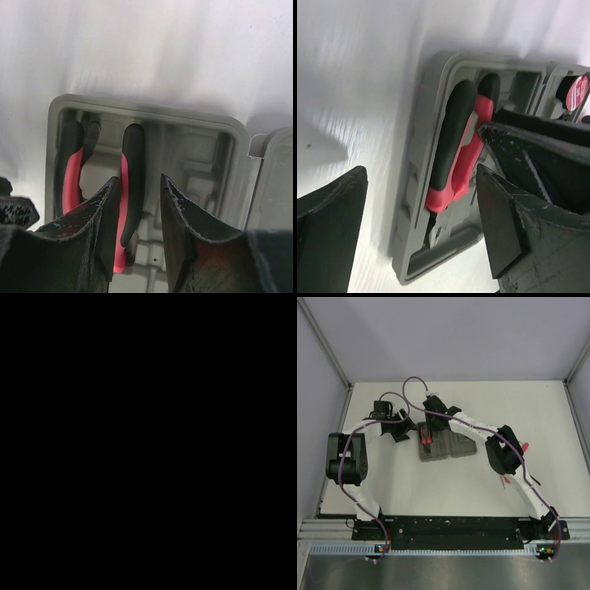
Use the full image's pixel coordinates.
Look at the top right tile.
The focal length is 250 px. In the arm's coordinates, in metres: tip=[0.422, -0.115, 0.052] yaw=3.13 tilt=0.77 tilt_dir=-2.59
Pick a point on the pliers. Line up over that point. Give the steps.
Pliers: pixel (463, 152)
Going straight down, the gripper lands at: (390, 150)
Error right in the image ≈ 0.051 m
Error up in the image ≈ -0.011 m
Image right, in the arm's axes = (cos(yaw), sin(yaw)) = (cos(3.13), sin(3.13)) = (-1.000, 0.012)
Image up, in the arm's axes = (-sin(yaw), cos(yaw)) = (-0.012, -1.000)
Move = error right × image right + error up × image up = 0.051 × (-1.000, 0.012) + (-0.011) × (-0.012, -1.000) = (-0.051, 0.012) m
New position = tip + move = (0.422, -0.115) + (-0.051, 0.012) = (0.371, -0.103) m
Length of the move = √((-0.051)² + 0.012²) = 0.052 m
Lined up before the move (within 0.02 m)? 0.052 ≥ 0.02, so no
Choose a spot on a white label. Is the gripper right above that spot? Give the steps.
White label: pixel (577, 92)
Going straight down, the gripper lands at: (390, 150)
Error right in the image ≈ 0.227 m
Error up in the image ≈ 0.002 m
Image right, in the arm's axes = (cos(yaw), sin(yaw)) = (cos(3.13), sin(3.13)) = (-1.000, 0.012)
Image up, in the arm's axes = (-sin(yaw), cos(yaw)) = (-0.012, -1.000)
Move = error right × image right + error up × image up = 0.227 × (-1.000, 0.012) + 0.002 × (-0.012, -1.000) = (-0.227, 0.001) m
New position = tip + move = (0.422, -0.115) + (-0.227, 0.001) = (0.195, -0.114) m
Length of the move = √((-0.227)² + 0.001²) = 0.227 m
Lined up (within 0.02 m)? 0.227 ≥ 0.02, so no
